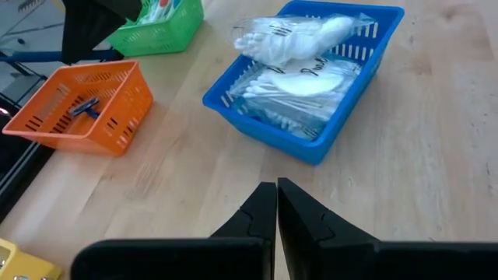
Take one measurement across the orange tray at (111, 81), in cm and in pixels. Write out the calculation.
Physical span ≈ 15.1 cm
Edges: (32, 97), (147, 111)
Apparent span = sqrt((147 - 32)^2 + (111 - 97)^2) = 116 px
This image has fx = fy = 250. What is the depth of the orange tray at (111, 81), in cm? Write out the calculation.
Distance from the camera = focal length * physical span / apparent span = 250 * 15.1 / 116 = 32.5 cm
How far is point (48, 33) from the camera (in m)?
3.266
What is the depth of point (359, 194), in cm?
18.9
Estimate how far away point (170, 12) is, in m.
0.365
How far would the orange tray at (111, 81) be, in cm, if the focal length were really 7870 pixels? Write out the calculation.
Distance from the camera = focal length * physical span / apparent span = 7870 * 15.1 / 116 = 1024.5 cm
